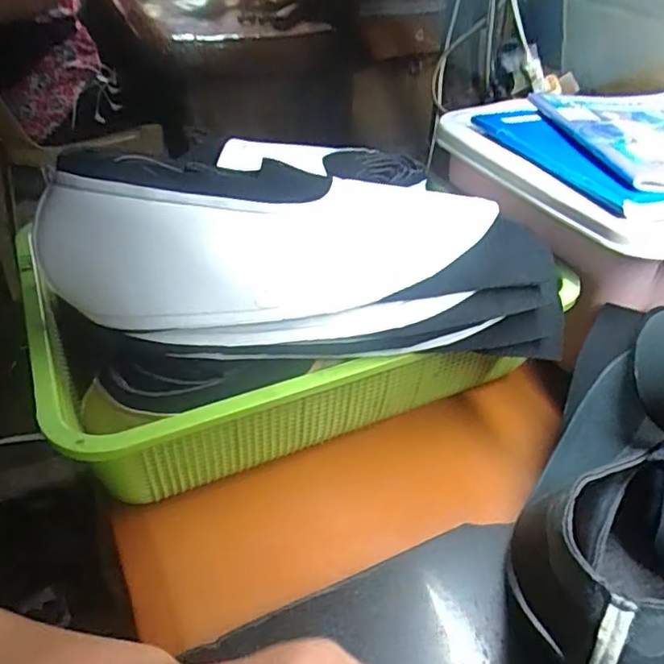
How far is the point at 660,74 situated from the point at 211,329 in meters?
0.52

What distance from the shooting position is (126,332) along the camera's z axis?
0.36 meters

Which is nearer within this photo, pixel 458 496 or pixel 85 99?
pixel 458 496

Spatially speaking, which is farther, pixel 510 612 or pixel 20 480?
pixel 20 480

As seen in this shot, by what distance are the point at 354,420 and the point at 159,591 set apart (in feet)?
0.57

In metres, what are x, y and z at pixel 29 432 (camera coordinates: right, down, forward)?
(-0.546, 0.181, 1.063)

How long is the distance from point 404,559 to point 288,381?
13.5 centimetres

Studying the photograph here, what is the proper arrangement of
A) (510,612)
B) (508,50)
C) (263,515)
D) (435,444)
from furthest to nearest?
(508,50)
(435,444)
(263,515)
(510,612)

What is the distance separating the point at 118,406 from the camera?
370mm

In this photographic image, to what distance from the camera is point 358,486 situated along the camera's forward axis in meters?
0.43

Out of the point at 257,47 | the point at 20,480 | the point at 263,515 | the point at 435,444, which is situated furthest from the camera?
the point at 257,47

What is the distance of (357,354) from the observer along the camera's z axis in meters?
0.38

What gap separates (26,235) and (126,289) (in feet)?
0.64

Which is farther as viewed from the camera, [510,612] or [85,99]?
[85,99]

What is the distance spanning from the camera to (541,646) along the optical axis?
1.078ft

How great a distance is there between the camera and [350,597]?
349mm

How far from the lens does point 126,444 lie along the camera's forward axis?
334mm

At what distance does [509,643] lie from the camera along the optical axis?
13.08 inches

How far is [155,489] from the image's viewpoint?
1.297 feet

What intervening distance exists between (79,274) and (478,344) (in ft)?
0.83

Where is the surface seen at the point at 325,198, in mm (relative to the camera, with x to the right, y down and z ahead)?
(-4, -79, 350)

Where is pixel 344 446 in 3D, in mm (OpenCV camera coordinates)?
(10, 89, 457)

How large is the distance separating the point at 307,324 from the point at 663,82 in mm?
472
